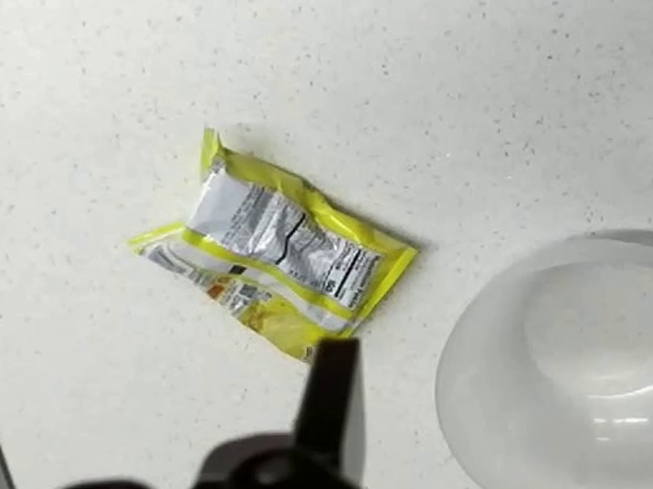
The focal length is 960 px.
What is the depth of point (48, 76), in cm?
63.0
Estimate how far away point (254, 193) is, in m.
0.594
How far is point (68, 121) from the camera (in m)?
0.641
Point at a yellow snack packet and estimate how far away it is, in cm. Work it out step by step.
Location: (295, 265)
Edge pixels: (199, 198), (368, 313)
Span in pixels = sqrt((368 - 199)**2 + (313 - 198)**2) = 204 px
True span ~ 13.2 cm
Distance = focal length * true span / span in pixels = 960 * 13.2 / 204 = 62.1 cm
